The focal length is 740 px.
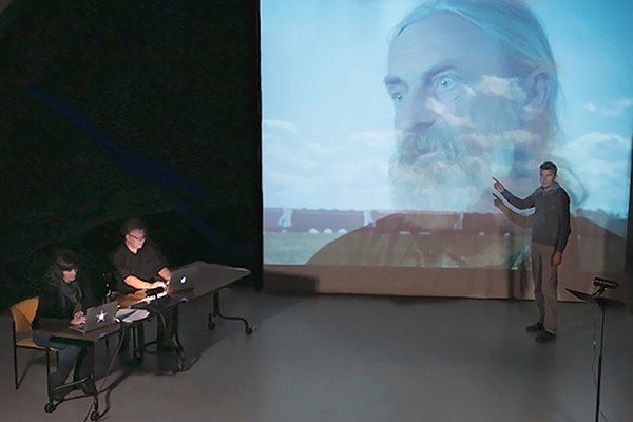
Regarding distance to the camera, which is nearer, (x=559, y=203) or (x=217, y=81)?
(x=559, y=203)

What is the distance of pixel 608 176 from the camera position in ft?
21.6

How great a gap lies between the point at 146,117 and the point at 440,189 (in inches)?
107

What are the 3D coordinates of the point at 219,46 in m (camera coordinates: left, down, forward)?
(0.86, -1.47, 6.63)

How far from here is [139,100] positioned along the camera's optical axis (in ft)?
21.5

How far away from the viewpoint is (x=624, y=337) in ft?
18.9

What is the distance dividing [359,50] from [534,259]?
2440mm

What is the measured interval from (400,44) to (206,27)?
1737mm

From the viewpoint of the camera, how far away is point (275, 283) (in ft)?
22.9

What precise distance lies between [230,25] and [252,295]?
245 cm

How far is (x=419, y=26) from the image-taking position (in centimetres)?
662

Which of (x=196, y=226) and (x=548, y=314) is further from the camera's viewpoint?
(x=196, y=226)

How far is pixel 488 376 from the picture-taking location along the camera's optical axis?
4.91 meters

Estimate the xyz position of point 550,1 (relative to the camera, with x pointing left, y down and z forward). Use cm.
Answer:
(-203, -182, 646)

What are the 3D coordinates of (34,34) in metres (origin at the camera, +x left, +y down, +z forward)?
(2.30, -1.44, 6.05)

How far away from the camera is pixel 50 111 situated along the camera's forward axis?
20.4 feet

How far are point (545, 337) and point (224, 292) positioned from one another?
2857 millimetres

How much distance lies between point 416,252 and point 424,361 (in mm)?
1789

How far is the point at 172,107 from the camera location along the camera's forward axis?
6.66 m

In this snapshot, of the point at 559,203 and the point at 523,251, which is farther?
the point at 523,251

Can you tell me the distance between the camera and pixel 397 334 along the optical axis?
5.77 meters
